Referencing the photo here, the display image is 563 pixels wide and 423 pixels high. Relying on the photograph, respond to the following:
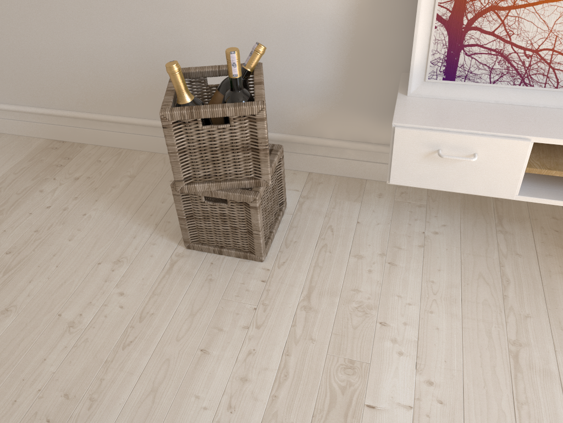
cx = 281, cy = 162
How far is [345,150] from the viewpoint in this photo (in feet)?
5.92

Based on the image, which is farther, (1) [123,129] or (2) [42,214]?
(1) [123,129]

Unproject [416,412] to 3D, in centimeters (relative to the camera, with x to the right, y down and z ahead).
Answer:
(31, 58, 113)

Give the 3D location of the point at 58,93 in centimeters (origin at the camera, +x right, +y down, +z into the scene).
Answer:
(-94, -29, 205)

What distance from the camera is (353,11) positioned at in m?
1.51

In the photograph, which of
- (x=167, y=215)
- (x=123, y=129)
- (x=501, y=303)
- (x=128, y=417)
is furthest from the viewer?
(x=123, y=129)

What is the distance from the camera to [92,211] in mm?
1779

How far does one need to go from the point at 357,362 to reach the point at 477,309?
0.38 m

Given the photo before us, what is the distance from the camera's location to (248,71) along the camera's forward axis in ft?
4.66

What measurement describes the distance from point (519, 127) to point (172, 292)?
1.08 meters

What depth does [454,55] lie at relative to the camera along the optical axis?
1.36 meters

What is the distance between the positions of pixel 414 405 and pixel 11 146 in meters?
1.95

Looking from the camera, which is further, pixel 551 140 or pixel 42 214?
pixel 42 214

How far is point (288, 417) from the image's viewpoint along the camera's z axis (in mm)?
1133

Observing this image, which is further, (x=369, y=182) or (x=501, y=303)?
(x=369, y=182)

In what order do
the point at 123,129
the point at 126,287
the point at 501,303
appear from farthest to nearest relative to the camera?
the point at 123,129 → the point at 126,287 → the point at 501,303

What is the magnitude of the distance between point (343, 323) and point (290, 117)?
0.78m

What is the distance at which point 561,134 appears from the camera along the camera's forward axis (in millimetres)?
1237

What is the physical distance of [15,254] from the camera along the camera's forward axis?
162 centimetres

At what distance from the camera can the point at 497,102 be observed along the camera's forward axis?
1.38 m

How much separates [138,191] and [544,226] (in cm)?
144

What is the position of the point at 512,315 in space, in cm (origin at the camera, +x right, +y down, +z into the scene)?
(63, 42, 133)

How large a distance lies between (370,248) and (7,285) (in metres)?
1.15
